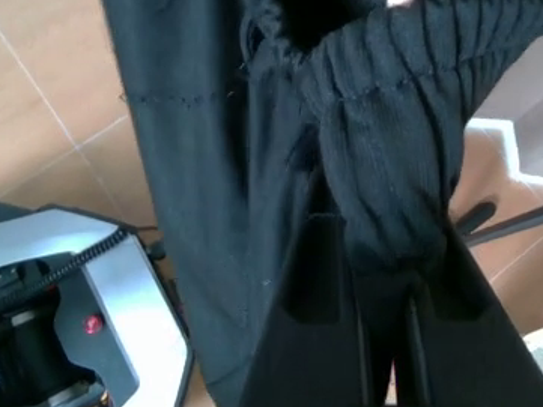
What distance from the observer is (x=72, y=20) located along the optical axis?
3.957 feet

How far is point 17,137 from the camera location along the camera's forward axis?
3.806 feet

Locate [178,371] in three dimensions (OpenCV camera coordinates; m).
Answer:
(-0.153, 0.281, 0.842)

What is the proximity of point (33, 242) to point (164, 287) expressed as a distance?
234mm

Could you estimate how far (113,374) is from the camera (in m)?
0.84

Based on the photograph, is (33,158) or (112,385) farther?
(33,158)

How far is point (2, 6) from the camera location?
1215 mm

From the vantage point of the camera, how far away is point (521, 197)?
1.05 m

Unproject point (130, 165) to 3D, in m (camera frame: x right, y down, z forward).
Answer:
(-0.318, -0.087, 1.151)

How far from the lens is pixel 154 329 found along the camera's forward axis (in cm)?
84.4

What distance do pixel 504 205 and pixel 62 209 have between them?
0.91 meters

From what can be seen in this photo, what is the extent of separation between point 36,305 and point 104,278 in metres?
0.14

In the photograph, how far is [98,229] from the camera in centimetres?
86.4

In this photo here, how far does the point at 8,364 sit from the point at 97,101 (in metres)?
0.59

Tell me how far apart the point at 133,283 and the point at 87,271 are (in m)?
0.08

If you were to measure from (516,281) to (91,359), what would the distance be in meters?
0.85

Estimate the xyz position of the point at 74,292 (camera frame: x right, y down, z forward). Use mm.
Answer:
(-328, 149, 863)

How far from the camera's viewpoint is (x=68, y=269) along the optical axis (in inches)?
33.97

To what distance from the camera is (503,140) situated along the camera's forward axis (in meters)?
1.07

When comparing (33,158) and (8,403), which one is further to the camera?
(33,158)
